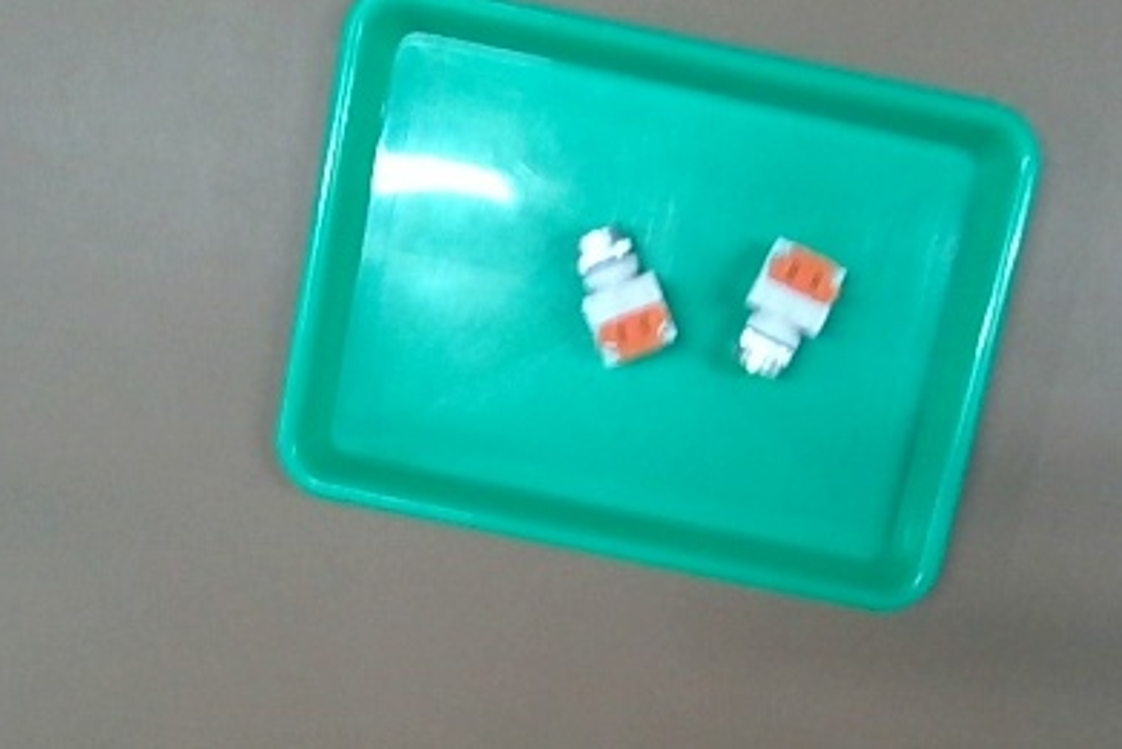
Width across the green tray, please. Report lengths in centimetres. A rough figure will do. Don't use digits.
thirty-four centimetres
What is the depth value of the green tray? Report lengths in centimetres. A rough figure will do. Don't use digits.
fifty-five centimetres
